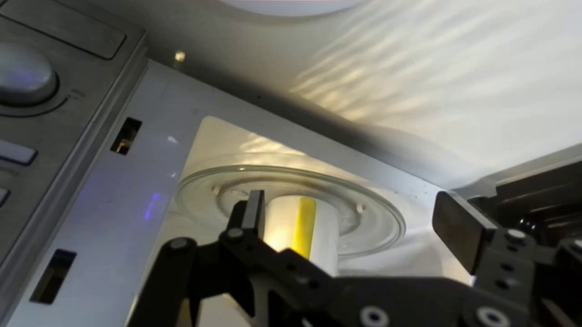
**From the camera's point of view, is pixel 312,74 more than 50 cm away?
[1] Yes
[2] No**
[2]

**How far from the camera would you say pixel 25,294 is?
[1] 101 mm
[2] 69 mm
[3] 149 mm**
[3]

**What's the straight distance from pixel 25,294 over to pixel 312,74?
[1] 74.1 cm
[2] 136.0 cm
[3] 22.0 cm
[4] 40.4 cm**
[3]

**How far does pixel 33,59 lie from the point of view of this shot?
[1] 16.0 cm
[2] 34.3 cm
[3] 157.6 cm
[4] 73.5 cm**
[1]

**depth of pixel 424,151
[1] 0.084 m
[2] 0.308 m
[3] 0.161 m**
[2]

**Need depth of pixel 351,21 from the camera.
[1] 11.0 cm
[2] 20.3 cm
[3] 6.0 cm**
[2]

